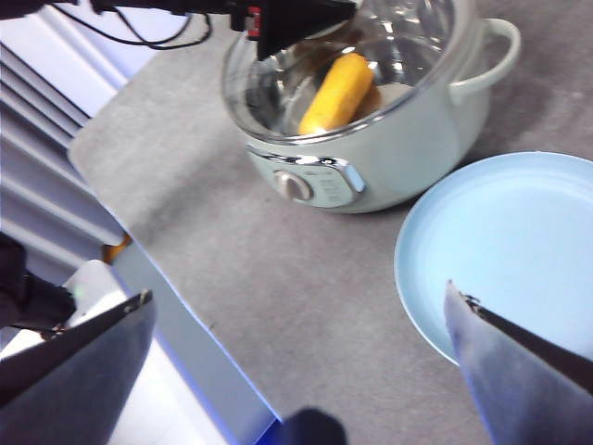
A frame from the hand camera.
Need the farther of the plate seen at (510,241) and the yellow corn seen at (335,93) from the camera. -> The yellow corn
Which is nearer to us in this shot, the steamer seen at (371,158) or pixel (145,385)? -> The steamer seen at (371,158)
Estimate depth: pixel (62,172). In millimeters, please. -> Approx. 1424 mm
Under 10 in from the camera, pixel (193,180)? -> No
